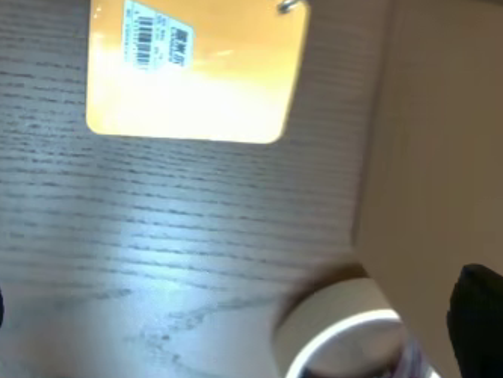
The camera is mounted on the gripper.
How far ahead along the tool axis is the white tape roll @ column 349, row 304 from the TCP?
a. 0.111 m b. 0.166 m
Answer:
a
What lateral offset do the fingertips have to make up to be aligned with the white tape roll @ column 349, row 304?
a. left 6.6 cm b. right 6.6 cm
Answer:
b
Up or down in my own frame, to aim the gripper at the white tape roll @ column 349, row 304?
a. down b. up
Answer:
a
